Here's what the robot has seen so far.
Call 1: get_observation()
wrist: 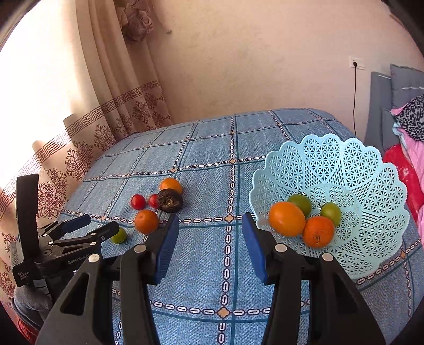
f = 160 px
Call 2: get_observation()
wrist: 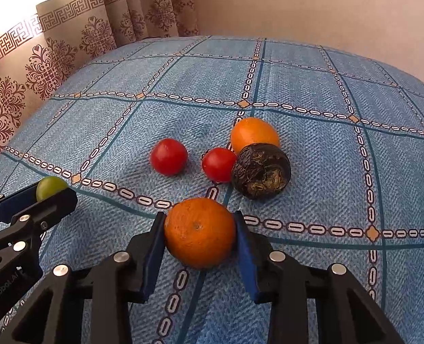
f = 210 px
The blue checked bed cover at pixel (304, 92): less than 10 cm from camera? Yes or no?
no
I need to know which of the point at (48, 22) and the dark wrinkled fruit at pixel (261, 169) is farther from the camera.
Comparing how far the point at (48, 22) and the dark wrinkled fruit at pixel (261, 169) are from the camera, the farther is the point at (48, 22).
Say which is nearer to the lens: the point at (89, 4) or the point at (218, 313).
Out of the point at (89, 4) and the point at (218, 313), closest to the camera is the point at (218, 313).
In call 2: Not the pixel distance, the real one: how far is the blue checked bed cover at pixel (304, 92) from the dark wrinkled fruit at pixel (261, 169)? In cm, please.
The vector from the blue checked bed cover at pixel (304, 92) to the dark wrinkled fruit at pixel (261, 169) has a length of 15.5 cm.
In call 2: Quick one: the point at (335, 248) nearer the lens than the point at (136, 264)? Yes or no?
no
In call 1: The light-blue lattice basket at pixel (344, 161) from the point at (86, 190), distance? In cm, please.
The light-blue lattice basket at pixel (344, 161) and the point at (86, 190) sit about 59.7 cm from each other.
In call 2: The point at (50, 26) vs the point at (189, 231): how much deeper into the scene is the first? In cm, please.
Compared with the point at (189, 231), the point at (50, 26) is farther from the lens by 21.9 cm.
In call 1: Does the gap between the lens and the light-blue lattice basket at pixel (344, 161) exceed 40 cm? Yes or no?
no
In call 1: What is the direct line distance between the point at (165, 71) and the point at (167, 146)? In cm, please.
The real-world distance between the point at (165, 71) and the point at (167, 146) is approximately 88.9 cm.
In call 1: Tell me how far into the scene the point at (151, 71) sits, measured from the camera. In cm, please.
The point at (151, 71) has a depth from the camera of 92.7 cm.
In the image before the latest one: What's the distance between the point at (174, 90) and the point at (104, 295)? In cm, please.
A string stretched from the point at (174, 90) to the point at (104, 295) would measure 125.2 cm.
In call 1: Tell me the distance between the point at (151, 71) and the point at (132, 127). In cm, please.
The real-world distance between the point at (151, 71) and the point at (132, 127) is approximately 50.8 cm.
